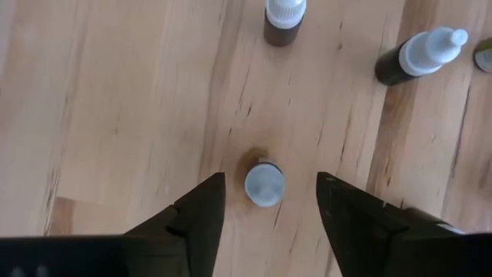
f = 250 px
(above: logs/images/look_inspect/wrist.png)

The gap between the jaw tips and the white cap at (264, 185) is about 0.5 cm.
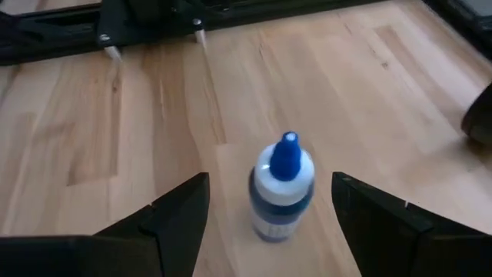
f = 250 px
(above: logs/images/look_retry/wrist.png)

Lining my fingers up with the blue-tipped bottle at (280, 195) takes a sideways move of 0.3 cm to the right.
